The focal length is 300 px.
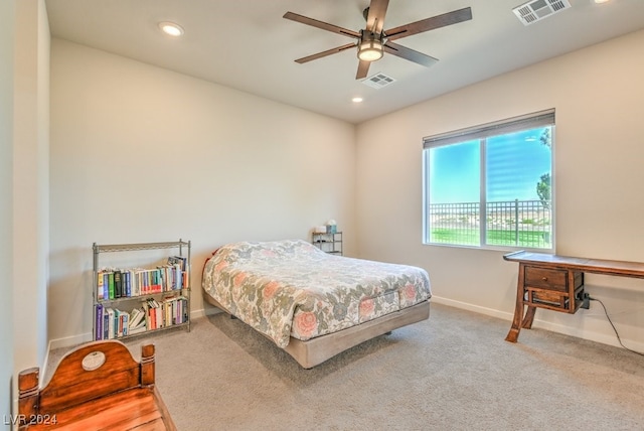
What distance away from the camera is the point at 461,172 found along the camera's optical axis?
392 cm

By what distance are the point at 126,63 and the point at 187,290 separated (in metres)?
2.42

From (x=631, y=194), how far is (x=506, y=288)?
1.41 meters

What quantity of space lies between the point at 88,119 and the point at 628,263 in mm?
4996

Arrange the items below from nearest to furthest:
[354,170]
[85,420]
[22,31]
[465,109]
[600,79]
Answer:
1. [85,420]
2. [22,31]
3. [600,79]
4. [465,109]
5. [354,170]

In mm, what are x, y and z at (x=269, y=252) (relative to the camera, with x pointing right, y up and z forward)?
(-637, -443, 3588)

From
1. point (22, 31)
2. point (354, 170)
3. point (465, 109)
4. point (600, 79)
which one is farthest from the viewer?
point (354, 170)

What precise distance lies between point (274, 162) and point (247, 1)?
2110mm

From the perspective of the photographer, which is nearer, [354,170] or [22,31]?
[22,31]

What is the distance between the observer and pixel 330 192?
4824 mm

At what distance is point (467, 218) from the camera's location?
3859 mm

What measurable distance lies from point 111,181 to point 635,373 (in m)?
4.75

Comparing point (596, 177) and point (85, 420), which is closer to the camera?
point (85, 420)

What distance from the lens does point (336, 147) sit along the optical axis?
4926 millimetres

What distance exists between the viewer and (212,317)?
3480 mm

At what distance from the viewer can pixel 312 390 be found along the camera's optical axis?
2.03 meters

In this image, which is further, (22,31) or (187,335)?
(187,335)

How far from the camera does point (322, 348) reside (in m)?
2.10

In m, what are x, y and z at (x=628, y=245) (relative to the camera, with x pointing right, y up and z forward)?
(2.71, -0.26, 2.63)

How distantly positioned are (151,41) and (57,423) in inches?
119

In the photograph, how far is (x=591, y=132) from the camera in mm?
2824

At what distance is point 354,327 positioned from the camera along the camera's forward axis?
2322mm

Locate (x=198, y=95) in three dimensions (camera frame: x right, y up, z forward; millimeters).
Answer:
(-1462, 1426, 3531)
